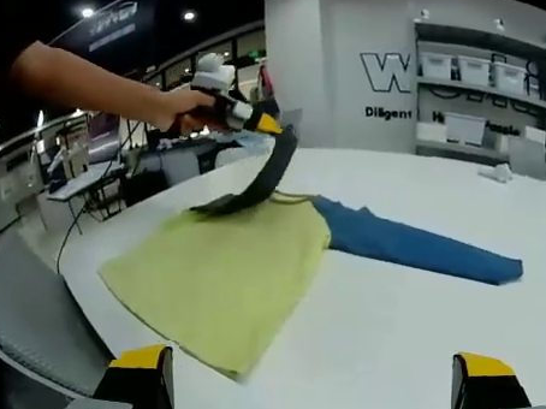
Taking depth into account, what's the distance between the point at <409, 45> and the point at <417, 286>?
about 279.3 cm
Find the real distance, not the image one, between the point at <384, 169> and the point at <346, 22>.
about 247.8 cm
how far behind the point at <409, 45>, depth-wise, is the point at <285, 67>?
about 58.9 cm
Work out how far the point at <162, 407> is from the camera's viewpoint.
about 6.2 cm
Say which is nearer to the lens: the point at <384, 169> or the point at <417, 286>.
the point at <417, 286>
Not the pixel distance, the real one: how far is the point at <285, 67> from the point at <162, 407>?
about 302.1 cm
